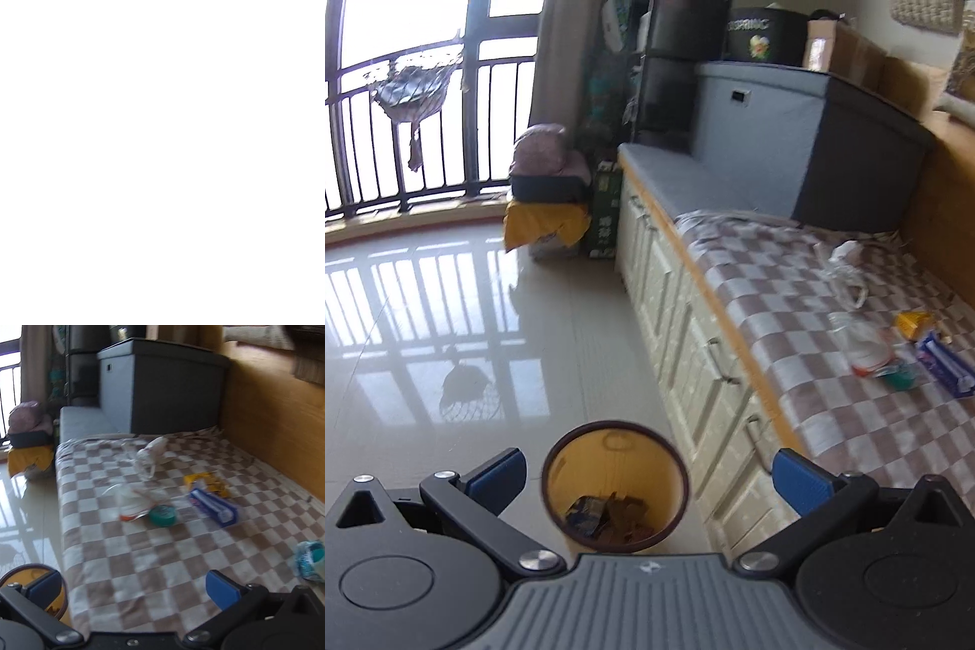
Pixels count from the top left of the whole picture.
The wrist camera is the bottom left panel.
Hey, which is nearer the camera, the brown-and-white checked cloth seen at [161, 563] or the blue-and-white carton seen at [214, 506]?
brown-and-white checked cloth
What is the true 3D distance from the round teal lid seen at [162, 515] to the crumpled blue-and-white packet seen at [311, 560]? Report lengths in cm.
27.7
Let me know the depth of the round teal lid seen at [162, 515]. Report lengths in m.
0.403
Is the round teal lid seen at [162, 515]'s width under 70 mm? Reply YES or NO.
YES
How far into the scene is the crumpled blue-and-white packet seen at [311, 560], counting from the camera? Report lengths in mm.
272
